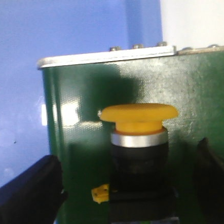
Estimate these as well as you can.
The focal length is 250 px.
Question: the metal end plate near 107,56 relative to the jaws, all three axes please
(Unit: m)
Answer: 0.010 meters to the left; 0.053 meters up; 0.036 meters forward

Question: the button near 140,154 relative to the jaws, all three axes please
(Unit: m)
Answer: 0.006 meters to the right; 0.017 meters up; 0.003 meters back

